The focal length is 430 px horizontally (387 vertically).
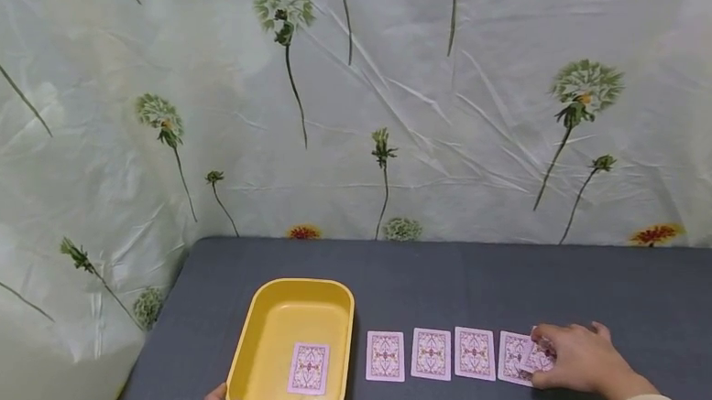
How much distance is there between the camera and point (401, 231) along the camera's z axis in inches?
32.63

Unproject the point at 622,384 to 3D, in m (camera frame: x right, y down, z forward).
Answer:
(0.298, 0.231, 0.494)

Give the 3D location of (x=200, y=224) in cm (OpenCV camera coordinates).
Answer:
(-30.8, 5.3, 83.1)

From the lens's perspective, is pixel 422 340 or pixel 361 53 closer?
pixel 361 53

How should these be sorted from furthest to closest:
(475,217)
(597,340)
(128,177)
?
(475,217) > (128,177) > (597,340)

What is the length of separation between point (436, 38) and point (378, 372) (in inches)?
20.63

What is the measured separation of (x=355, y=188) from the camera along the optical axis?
2.505 ft

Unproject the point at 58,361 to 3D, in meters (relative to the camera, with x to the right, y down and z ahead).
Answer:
(-0.345, 0.207, 0.466)

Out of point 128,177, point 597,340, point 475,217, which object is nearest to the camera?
point 597,340

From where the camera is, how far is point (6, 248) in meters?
0.460

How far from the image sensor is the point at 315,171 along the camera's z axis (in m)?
0.743

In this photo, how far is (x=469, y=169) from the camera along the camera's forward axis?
0.709 meters

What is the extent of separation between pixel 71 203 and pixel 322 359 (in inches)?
17.55

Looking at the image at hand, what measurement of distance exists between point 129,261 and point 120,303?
0.078m

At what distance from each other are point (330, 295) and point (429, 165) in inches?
11.18

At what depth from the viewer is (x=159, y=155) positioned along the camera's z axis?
71.5cm

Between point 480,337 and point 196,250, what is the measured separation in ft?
1.865

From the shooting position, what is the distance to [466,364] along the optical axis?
63.8cm

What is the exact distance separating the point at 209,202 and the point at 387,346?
43.1cm

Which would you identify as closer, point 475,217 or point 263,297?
point 263,297

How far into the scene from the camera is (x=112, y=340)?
1.961 ft

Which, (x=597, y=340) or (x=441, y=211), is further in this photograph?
(x=441, y=211)

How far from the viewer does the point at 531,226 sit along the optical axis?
2.566 ft
